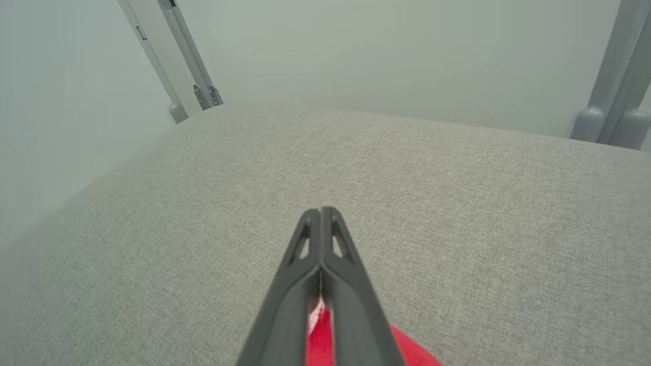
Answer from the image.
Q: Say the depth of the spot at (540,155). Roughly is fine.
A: Its depth is about 11in.
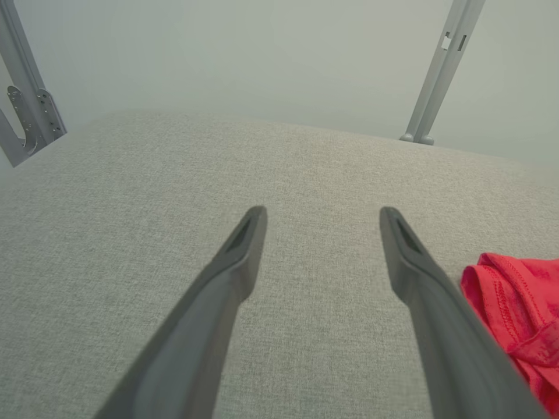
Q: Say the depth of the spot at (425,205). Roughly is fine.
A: Its depth is about 12in.
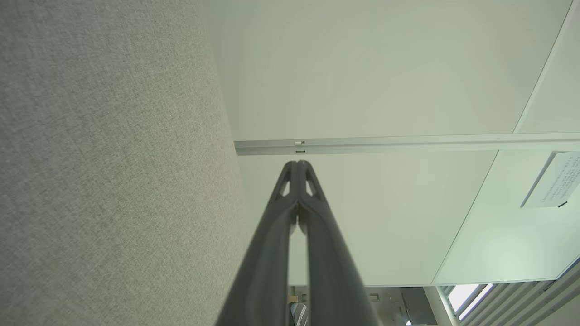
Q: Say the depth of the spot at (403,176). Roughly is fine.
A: Its depth is about 32in.
